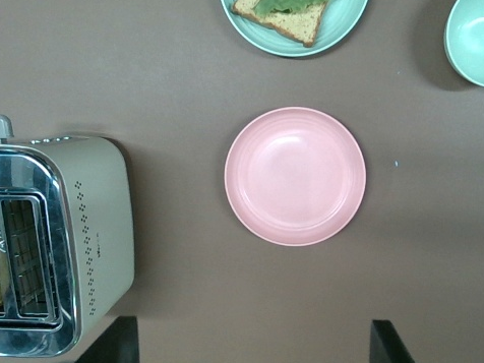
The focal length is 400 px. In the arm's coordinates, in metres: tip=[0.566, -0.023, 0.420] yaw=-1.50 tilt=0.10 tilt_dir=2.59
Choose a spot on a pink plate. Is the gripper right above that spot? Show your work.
Pink plate: at (295, 177)
Where the gripper would land: (289, 186)
Offset right in the picture ~ 0.009 m
Offset up in the picture ~ 0.014 m
Picture right, in the arm's axes = (cos(yaw), sin(yaw)) = (cos(-1.50), sin(-1.50)) = (0.071, -0.997)
Picture up, in the arm's axes = (-sin(yaw), cos(yaw)) = (0.997, 0.071)
Move = offset right * picture right + offset up * picture up = 0.009 * (0.071, -0.997) + 0.014 * (0.997, 0.071) = (0.015, -0.008) m
New position = tip + move = (0.566, -0.023) + (0.015, -0.008) = (0.581, -0.031) m
Distance to move = sqrt(0.015**2 + (-0.008)**2) = 0.017 m
Lined up (within 0.02 m)? 0.017 < 0.02, so yes
